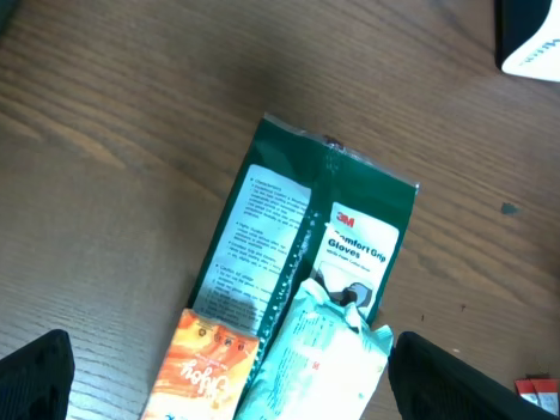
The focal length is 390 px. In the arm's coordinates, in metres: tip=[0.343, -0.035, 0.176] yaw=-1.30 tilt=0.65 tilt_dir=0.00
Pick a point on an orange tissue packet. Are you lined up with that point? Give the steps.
Orange tissue packet: pixel (204, 375)
Spot straight below the gripper: (175, 306)
Error right in the picture ≈ 0.015 m
Error up in the picture ≈ -0.038 m
Picture right, in the arm's axes = (cos(yaw), sin(yaw)) = (cos(-1.30), sin(-1.30)) = (0.267, -0.964)
Picture up, in the arm's axes = (-sin(yaw), cos(yaw)) = (0.964, 0.267)
Move = error right * picture right + error up * picture up = 0.015 * (0.267, -0.964) + (-0.038) * (0.964, 0.267) = (-0.033, -0.025) m
Target = tip + move = (0.343, -0.035) + (-0.033, -0.025) = (0.310, -0.060) m
Length of the move = sqrt((-0.033)^2 + (-0.025)^2) = 0.041 m
Lined up (within 0.02 m)? 0.041 >= 0.02, so no
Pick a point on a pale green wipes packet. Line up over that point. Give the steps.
Pale green wipes packet: pixel (310, 394)
Spot straight below the gripper: (175, 306)
Error right in the picture ≈ 0.084 m
Error up in the picture ≈ -0.053 m
Picture right, in the arm's axes = (cos(yaw), sin(yaw)) = (cos(-1.30), sin(-1.30)) = (0.267, -0.964)
Picture up, in the arm's axes = (-sin(yaw), cos(yaw)) = (0.964, 0.267)
Move = error right * picture right + error up * picture up = 0.084 * (0.267, -0.964) + (-0.053) * (0.964, 0.267) = (-0.029, -0.095) m
Target = tip + move = (0.343, -0.035) + (-0.029, -0.095) = (0.314, -0.130) m
Length of the move = sqrt((-0.029)^2 + (-0.095)^2) = 0.099 m
Lined up before the move (within 0.02 m)? 0.099 >= 0.02, so no
